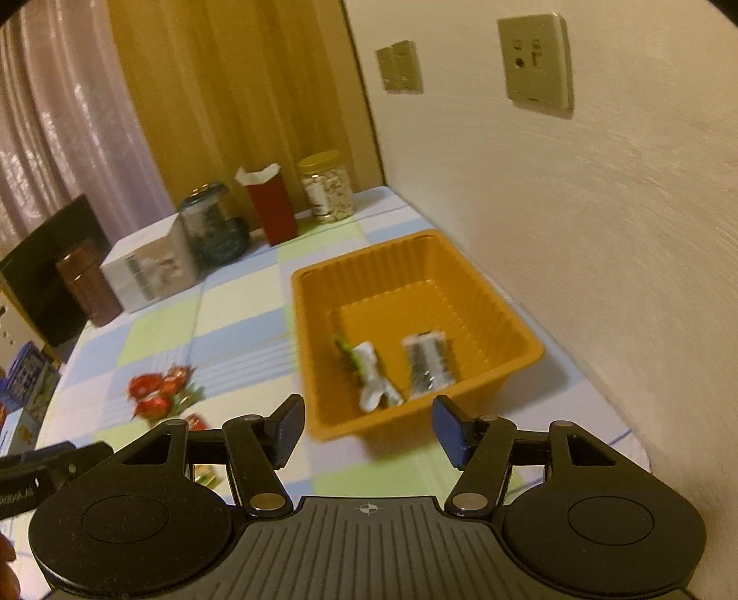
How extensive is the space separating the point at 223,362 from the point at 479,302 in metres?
0.354

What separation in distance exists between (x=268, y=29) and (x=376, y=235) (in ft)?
1.749

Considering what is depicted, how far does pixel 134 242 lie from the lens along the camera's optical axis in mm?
623

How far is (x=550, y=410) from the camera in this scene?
0.298 m

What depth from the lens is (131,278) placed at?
612mm

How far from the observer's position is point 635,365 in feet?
0.778

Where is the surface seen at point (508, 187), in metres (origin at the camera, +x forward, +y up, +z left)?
(0.349, 0.149, -0.161)

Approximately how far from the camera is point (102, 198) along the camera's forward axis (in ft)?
4.190

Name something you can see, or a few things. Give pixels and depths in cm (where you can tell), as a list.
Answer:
- orange tray [478,308]: 37.3 cm
- clear snack packet [427,365]

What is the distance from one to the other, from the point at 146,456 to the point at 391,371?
32.8 cm

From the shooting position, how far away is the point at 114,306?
65.9 cm

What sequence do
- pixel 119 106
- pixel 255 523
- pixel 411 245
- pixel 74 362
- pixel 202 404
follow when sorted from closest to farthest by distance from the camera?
1. pixel 255 523
2. pixel 202 404
3. pixel 411 245
4. pixel 74 362
5. pixel 119 106

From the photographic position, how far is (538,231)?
0.329 meters

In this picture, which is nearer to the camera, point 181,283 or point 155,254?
point 155,254

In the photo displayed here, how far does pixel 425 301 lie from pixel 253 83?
60.2cm

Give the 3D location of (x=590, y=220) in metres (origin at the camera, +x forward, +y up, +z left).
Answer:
(0.246, 0.086, -0.193)

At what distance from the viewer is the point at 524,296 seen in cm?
40.3

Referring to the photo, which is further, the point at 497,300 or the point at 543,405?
the point at 497,300
